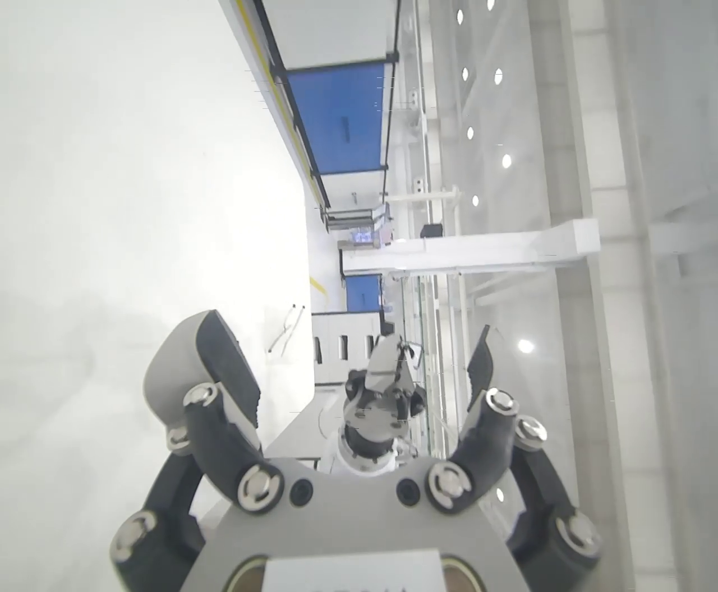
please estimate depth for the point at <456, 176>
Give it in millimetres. 5363mm
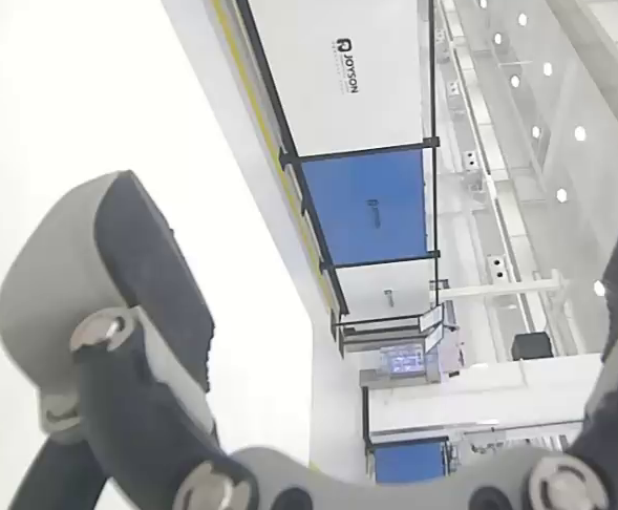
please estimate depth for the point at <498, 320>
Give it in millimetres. 6659mm
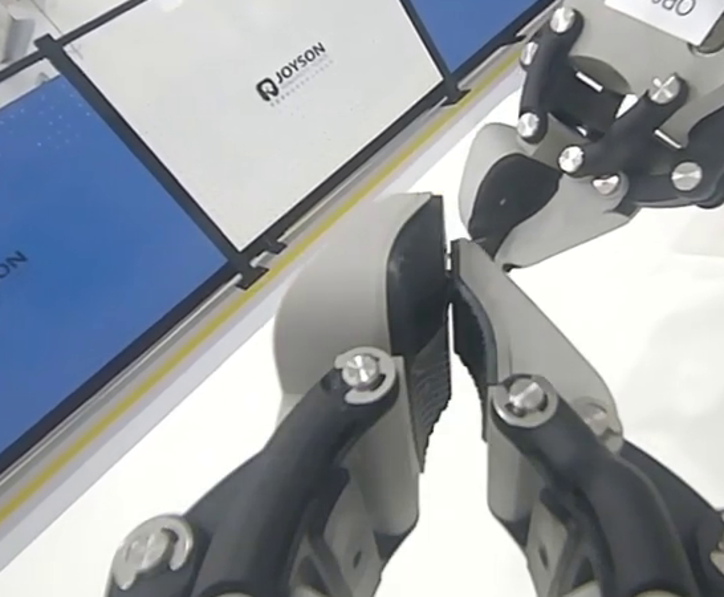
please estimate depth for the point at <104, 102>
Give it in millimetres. 2389mm
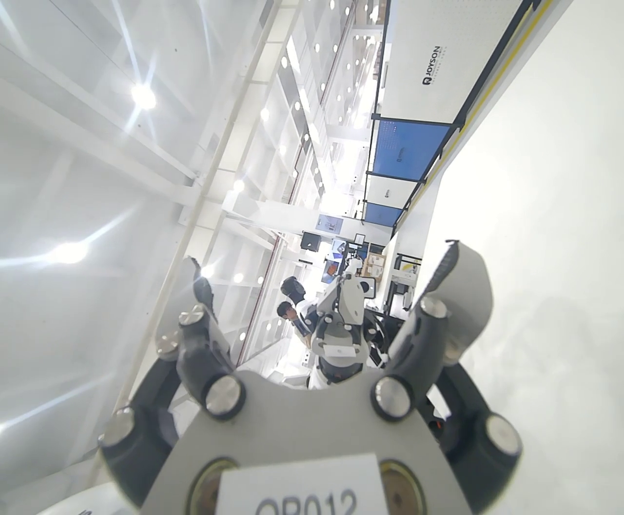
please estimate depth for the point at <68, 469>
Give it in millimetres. 3649mm
